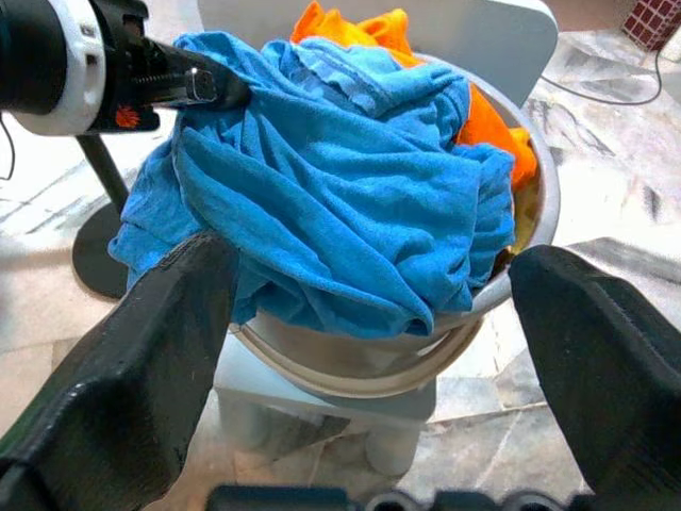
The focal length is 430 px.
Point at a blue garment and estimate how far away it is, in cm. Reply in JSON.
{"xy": [367, 224], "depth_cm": 24.3}
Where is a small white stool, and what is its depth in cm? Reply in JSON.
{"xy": [249, 388], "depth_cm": 54.2}
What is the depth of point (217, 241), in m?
0.09
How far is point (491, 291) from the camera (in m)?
0.29
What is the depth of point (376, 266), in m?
0.23
